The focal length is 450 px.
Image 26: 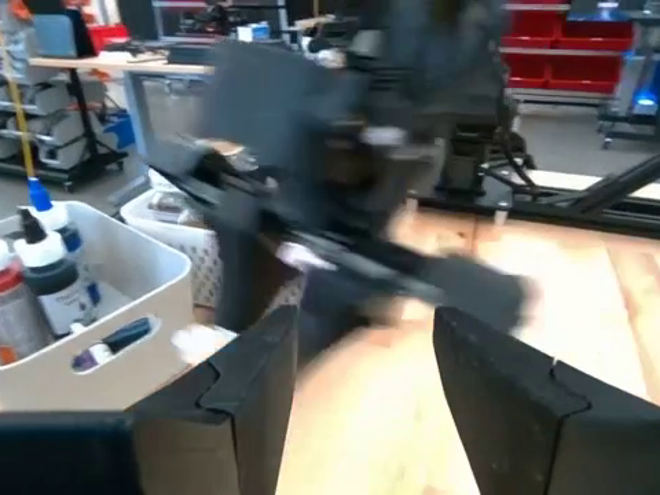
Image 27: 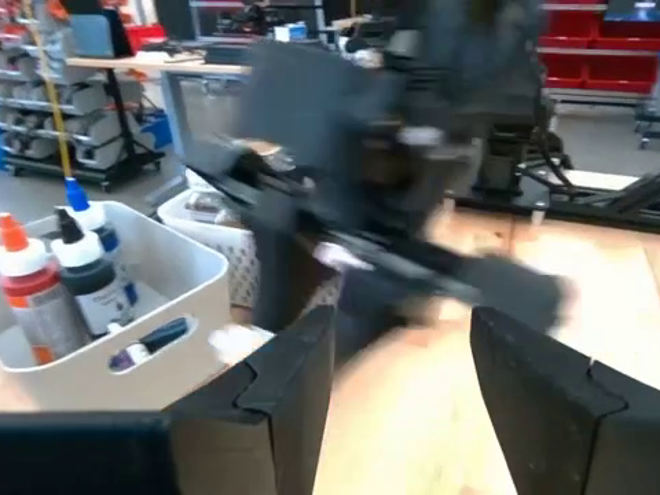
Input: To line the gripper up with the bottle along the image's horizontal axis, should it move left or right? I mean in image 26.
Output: left
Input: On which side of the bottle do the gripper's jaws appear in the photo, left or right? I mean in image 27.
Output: right
